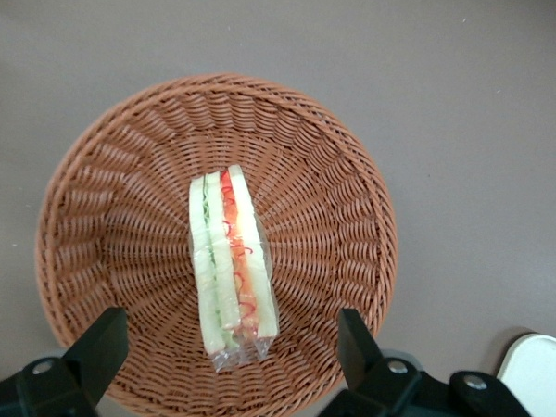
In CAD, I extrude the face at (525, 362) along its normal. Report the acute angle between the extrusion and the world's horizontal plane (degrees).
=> 89
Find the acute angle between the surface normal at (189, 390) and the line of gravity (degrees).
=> 52
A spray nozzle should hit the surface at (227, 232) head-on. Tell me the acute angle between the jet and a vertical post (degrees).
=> 40
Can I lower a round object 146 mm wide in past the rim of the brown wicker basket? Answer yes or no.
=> yes
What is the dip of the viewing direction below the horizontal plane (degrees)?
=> 82
